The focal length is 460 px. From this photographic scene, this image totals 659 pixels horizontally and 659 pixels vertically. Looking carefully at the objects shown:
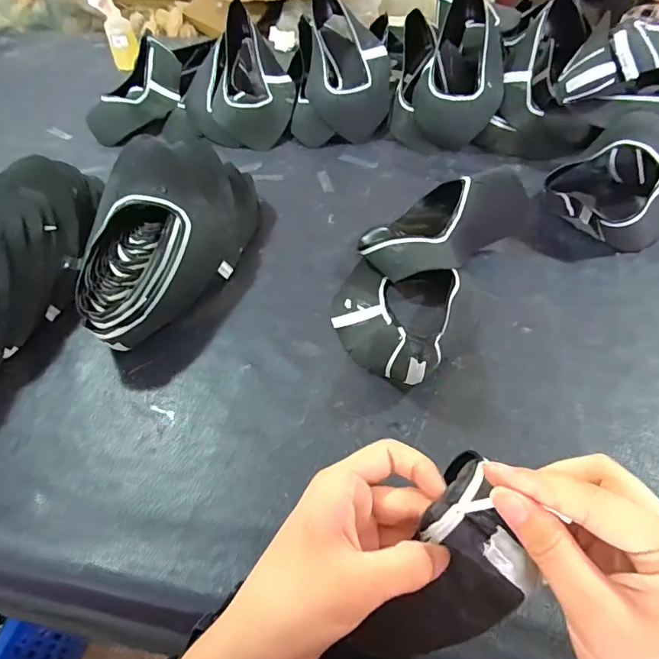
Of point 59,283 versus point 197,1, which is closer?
point 59,283

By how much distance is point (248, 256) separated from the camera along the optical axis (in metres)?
0.61

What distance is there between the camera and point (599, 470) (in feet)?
0.66

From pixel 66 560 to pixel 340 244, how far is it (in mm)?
447

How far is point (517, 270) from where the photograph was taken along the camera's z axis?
0.55m

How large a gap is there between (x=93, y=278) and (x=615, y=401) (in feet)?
1.81

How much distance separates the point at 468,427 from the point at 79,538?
0.35 meters

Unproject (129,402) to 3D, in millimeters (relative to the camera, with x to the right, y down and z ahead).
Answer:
(-203, 73, 476)

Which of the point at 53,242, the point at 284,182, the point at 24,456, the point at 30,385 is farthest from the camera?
the point at 284,182

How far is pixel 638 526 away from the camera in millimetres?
172

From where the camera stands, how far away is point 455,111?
2.487 ft

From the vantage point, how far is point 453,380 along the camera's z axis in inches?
18.43

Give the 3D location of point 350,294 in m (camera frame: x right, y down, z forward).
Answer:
(0.026, -0.043, 0.560)

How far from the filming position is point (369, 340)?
0.48 m

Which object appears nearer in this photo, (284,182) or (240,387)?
(240,387)

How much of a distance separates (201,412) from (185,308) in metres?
0.14

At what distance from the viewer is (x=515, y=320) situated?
510 millimetres

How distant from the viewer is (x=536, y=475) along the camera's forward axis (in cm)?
19.4

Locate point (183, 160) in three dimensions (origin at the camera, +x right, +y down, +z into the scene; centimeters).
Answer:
(-18.3, -21.2, 57.9)

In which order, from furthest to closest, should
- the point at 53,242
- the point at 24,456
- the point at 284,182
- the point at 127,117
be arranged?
the point at 127,117 → the point at 284,182 → the point at 53,242 → the point at 24,456

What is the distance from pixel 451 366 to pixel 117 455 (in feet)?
1.10
